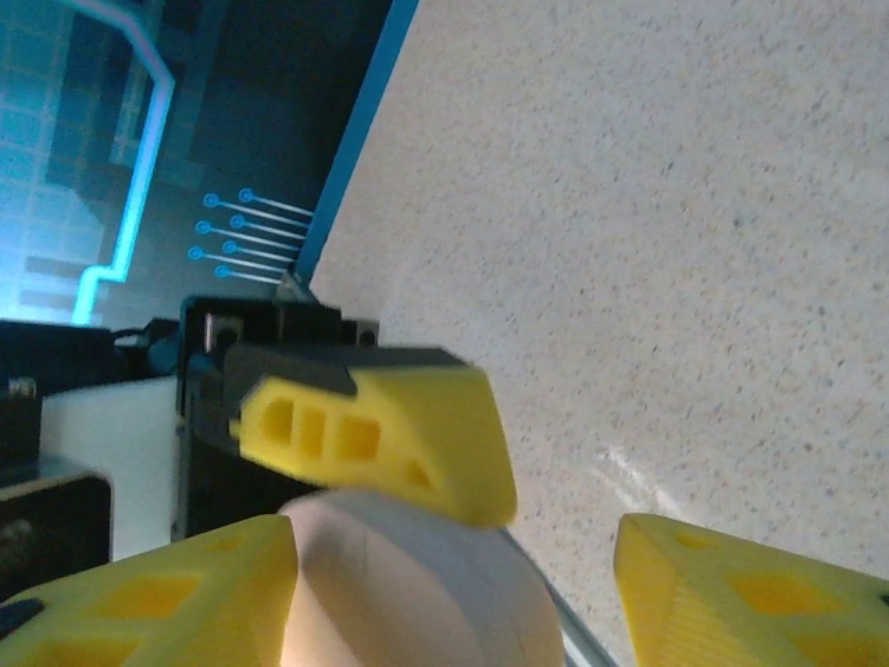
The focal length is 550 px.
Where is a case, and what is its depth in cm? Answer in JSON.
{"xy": [417, 584], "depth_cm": 8.3}
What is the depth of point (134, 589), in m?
0.07
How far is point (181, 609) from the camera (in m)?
0.06
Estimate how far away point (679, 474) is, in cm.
34.1
